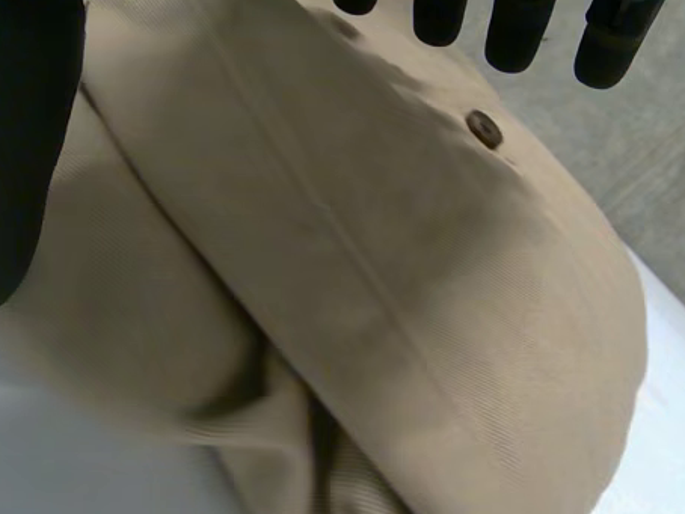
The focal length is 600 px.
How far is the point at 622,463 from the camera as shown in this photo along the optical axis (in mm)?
244

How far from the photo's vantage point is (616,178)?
687 millimetres

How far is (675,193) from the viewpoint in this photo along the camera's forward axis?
2.127 ft

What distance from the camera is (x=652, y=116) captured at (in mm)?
666

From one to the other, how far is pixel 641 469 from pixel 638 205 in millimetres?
489

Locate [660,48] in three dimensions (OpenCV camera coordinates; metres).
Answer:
(0.349, -0.229, 0.664)

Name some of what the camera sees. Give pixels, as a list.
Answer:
- trousers (423, 291)

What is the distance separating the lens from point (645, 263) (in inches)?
26.12

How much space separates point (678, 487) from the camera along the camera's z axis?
0.858 feet

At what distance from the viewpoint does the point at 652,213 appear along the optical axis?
661mm

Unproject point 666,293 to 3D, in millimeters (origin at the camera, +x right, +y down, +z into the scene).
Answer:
(333, 38, 618)

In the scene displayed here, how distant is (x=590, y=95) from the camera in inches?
27.87

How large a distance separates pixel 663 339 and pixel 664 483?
0.210 m
